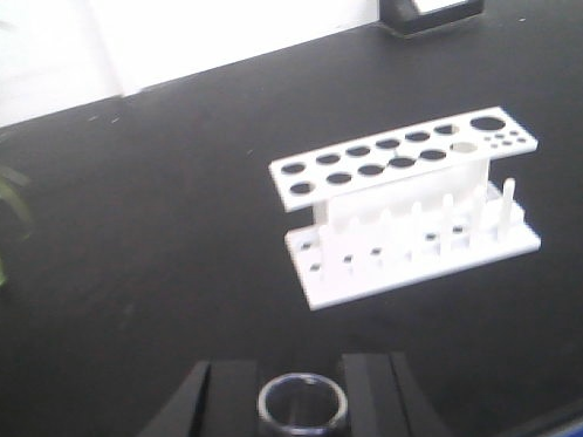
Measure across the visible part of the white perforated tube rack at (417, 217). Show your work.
True span ≈ 13.8 cm
Endpoints: (395, 131), (433, 277)
Span in pixels = √((433 - 395)² + (277 - 131)²) = 151 px
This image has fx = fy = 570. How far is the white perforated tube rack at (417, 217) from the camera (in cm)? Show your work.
Distance from the camera = focal length · true span / span in pixels = 570 · 13.8 / 151 = 52.1 cm
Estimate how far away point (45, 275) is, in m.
0.592
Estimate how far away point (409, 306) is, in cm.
49.9
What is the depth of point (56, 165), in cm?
76.0
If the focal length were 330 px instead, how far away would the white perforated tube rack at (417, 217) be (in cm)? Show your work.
Distance from the camera = focal length · true span / span in pixels = 330 · 13.8 / 151 = 30.2 cm
